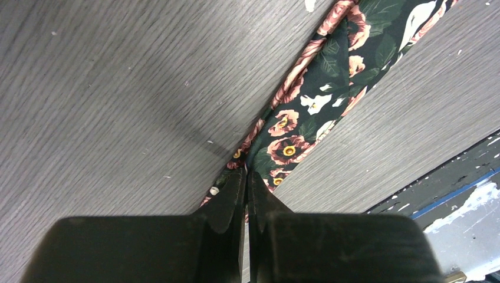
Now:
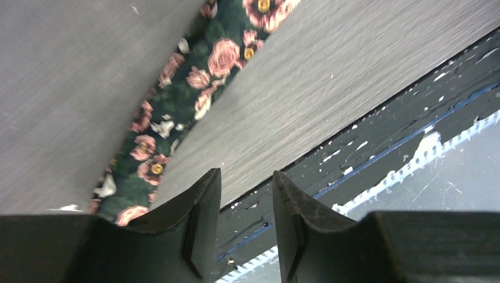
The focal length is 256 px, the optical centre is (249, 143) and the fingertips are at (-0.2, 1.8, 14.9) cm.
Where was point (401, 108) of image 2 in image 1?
[448, 173]
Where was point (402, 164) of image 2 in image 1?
[450, 212]
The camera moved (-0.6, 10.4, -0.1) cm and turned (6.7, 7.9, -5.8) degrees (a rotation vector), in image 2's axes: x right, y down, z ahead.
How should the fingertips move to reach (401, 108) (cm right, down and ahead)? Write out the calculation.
Same point in image 1: (448, 173)
Lens distortion: small
Corrected for the turn = (448, 173) rotated by (-6.7, -7.9, 5.8) degrees = (395, 217)
Disparity in y = 217 − 108 = 109 px
Pixels from centre = 217 − 143 = 74 px
Depth = (focal length × move down − pixels from centre × move ahead) / disparity = (256 × 10.4 − 74 × (-0.1)) / 109 = (2662.4 − (-7.4)) / 109 = 2669.8 / 109 = 24.5 cm
Right of the camera ≈ 14.7 cm
Down from the camera ≈ -3.3 cm
From the fingertips = (right, down, depth) − fingertips = (14.7, -3.3, 24.5) − (-0.2, 1.8, 14.9) = (14.9, -5.1, 9.6) cm
Between the fingers? no
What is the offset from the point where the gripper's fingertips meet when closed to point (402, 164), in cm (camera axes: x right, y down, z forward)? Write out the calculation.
Same point in image 1: (450, 212)
Lens distortion: small
Corrected for the turn = (450, 212) rotated by (-6.7, -7.9, 5.8) degrees = (396, 255)
Disparity in y = 255 − 164 = 91 px
Pixels from centre = 255 − 143 = 112 px
Depth = (focal length × move down − pixels from centre × move ahead) / disparity = (256 × 10.4 − 112 × (-0.1)) / 91 = (2662.4 − (-11.2)) / 91 = 2673.6 / 91 = 29.4 cm
Right of the camera ≈ 17.8 cm
Down from the camera ≈ 2.5 cm
From the fingertips = (right, down, depth) − fingertips = (17.8, 2.5, 29.4) − (-0.2, 1.8, 14.9) = (18.0, 0.7, 14.5) cm
Between the fingers? no
